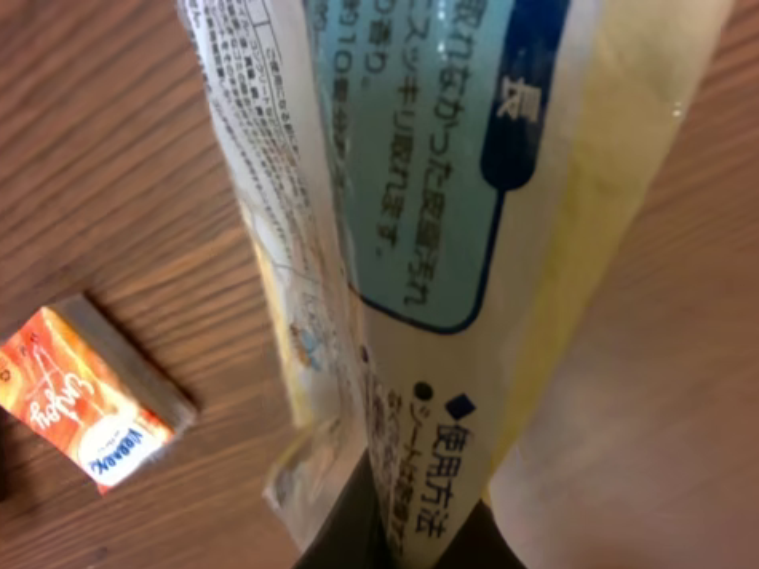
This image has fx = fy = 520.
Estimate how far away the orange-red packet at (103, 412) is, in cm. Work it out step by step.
Actual span: about 7.1 cm
Edges: (20, 331), (149, 457)
Span in the image = sqrt((149 - 20)^2 + (457 - 331)^2) = 180 px
Distance = focal length * actual span / span in the image = 520 * 7.1 / 180 = 20.5 cm
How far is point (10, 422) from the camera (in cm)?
24.4
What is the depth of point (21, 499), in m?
0.255
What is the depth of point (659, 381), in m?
0.240
